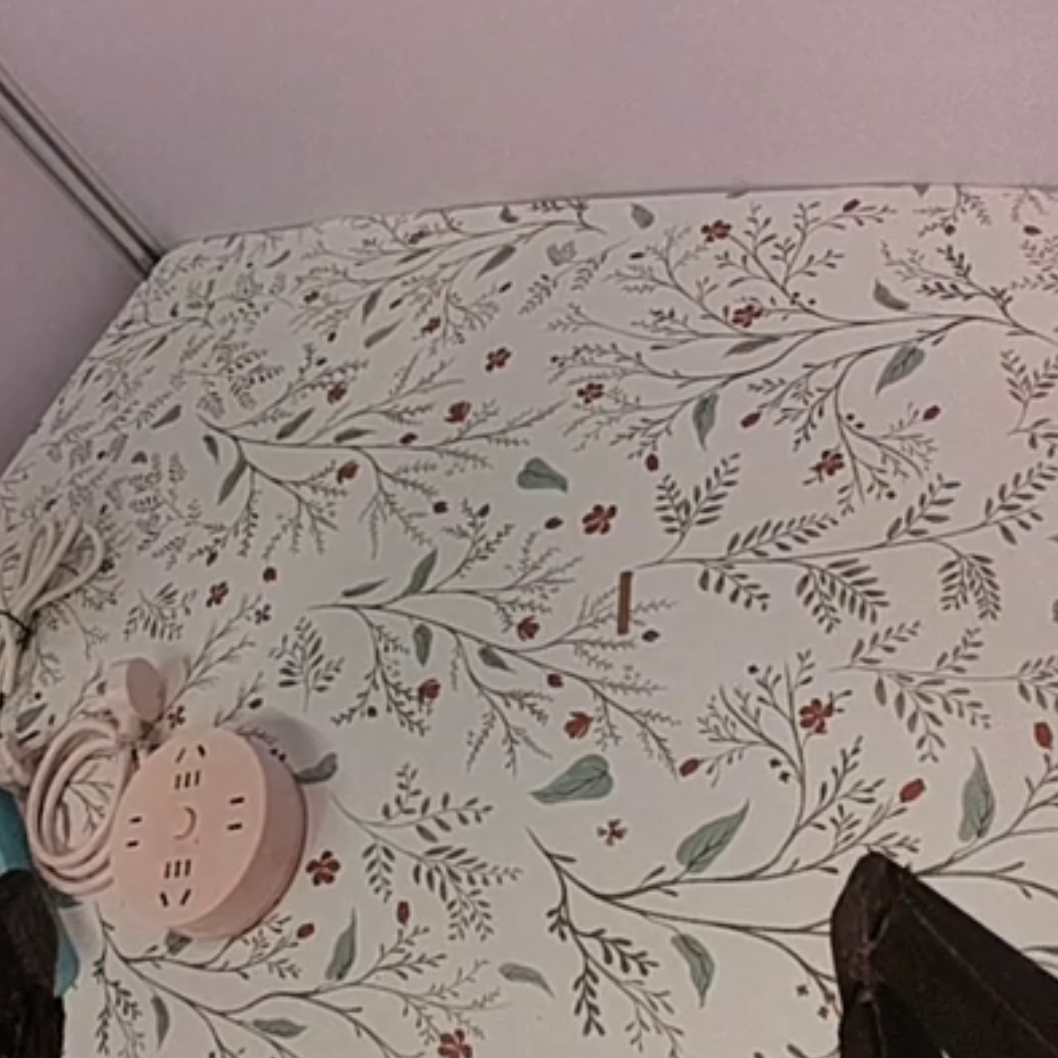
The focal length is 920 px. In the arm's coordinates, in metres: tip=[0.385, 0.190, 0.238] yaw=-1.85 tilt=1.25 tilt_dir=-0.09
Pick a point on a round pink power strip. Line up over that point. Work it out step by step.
Round pink power strip: pixel (210, 812)
Going straight down, the gripper lands at: (795, 1048)
Error right in the image ≈ -0.231 m
Error up in the image ≈ 0.128 m
Image right, in the arm's axes = (cos(yaw), sin(yaw)) = (cos(-1.85), sin(-1.85)) = (-0.276, -0.961)
Image up, in the arm's axes = (-sin(yaw), cos(yaw)) = (0.961, -0.276)
Move = error right × image right + error up × image up = -0.231 × (-0.276, -0.961) + 0.128 × (0.961, -0.276) = (0.187, 0.187) m
New position = tip + move = (0.385, 0.190) + (0.187, 0.187) = (0.572, 0.377) m
Length of the move = √(0.187² + 0.187²) = 0.264 m
Lined up already (within 0.02 m)? 0.264 ≥ 0.02, so no
